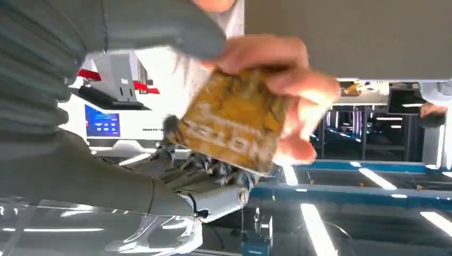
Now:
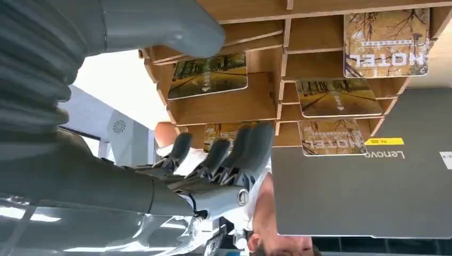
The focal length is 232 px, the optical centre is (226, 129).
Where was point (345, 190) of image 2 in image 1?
[333, 28]
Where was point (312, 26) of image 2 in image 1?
out of view
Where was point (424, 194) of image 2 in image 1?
[431, 33]
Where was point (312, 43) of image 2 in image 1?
out of view
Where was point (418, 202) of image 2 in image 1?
[422, 41]
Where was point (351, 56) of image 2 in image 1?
out of view
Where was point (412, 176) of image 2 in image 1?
[424, 11]
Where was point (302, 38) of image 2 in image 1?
out of view
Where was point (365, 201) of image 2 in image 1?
[355, 41]
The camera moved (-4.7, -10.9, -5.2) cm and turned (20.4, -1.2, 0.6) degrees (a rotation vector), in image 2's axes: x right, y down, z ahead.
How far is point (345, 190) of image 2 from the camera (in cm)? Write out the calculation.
In image 1: (333, 28)
Lens distortion: small
Corrected for the turn = (333, 28) rotated by (-20.4, 1.2, -0.6) degrees = (329, 115)
Parallax in y = 115 - 190 = -75 px
Pixels from centre = 115 - 129 = -14 px
Depth = (focal length * move down - pixels from centre * move ahead) / parallax = (232 * (-10.9) - (-14) * (-5.2)) / (-75) = (-2528.8 - 72.8) / (-75) = -2601.6 / (-75) = 34.7 cm
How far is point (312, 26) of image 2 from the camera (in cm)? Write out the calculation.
In image 1: out of view, so can't triangulate
Estimated depth ≈ 16.8 cm
